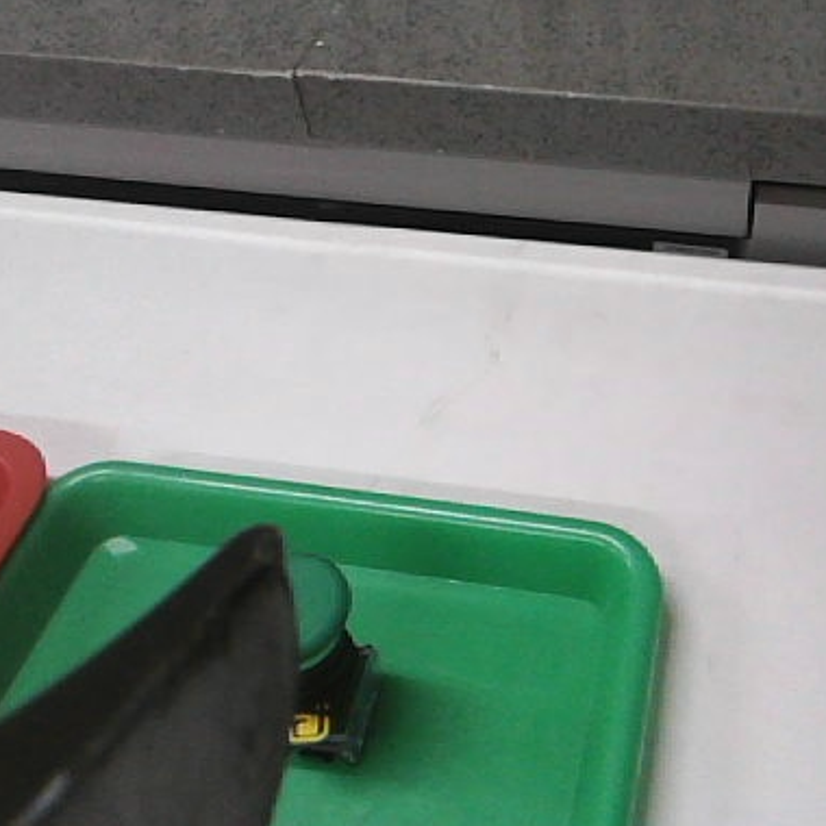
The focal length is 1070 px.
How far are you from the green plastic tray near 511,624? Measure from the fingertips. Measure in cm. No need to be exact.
The green plastic tray near 511,624 lies roughly 30 cm from the fingertips.
